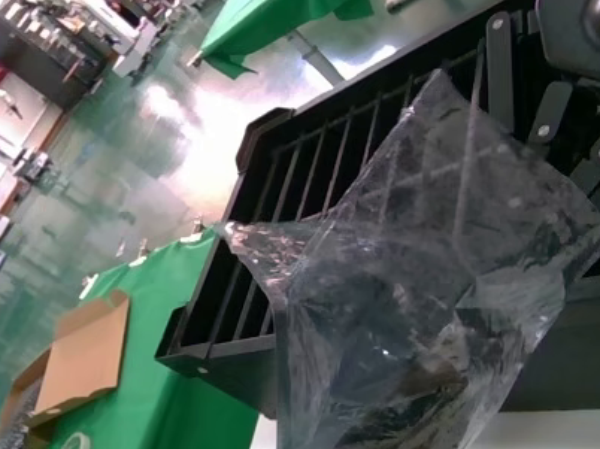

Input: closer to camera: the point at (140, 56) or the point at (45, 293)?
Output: point at (45, 293)
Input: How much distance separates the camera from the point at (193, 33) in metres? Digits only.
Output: 5.80
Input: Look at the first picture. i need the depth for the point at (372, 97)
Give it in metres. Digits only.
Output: 0.63
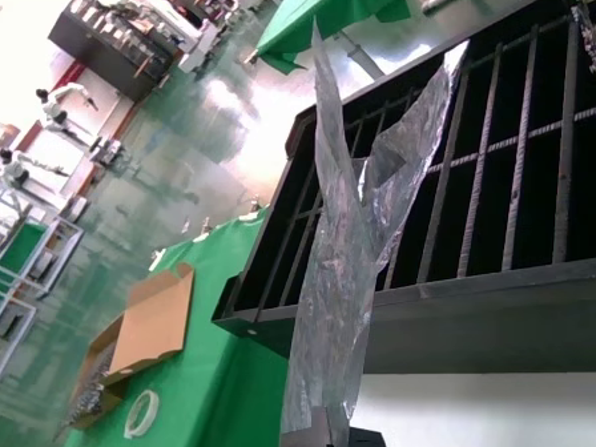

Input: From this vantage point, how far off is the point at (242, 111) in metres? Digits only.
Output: 4.49
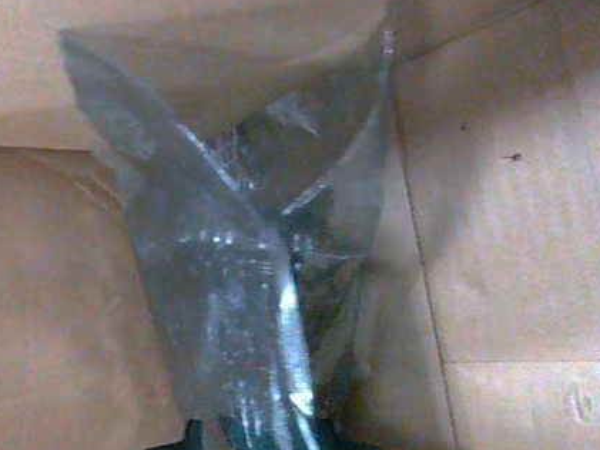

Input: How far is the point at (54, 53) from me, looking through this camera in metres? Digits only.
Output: 0.16
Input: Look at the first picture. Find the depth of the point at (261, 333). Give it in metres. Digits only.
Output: 0.57
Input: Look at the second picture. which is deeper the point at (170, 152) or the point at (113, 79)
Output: point at (113, 79)
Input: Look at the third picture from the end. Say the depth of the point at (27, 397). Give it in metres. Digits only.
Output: 1.17
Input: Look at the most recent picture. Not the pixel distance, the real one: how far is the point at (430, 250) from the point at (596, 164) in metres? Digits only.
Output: 0.06
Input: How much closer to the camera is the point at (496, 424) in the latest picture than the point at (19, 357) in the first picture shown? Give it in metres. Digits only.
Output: 3.97
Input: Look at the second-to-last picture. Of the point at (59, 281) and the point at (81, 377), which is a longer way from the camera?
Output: point at (59, 281)
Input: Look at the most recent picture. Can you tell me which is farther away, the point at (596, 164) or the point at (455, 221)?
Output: point at (455, 221)
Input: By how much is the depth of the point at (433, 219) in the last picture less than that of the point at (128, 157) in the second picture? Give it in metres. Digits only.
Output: 6.84
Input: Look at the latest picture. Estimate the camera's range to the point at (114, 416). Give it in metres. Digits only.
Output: 0.23
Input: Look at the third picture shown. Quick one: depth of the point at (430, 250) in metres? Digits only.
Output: 0.22
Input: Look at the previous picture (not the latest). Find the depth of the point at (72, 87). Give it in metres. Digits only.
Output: 7.24
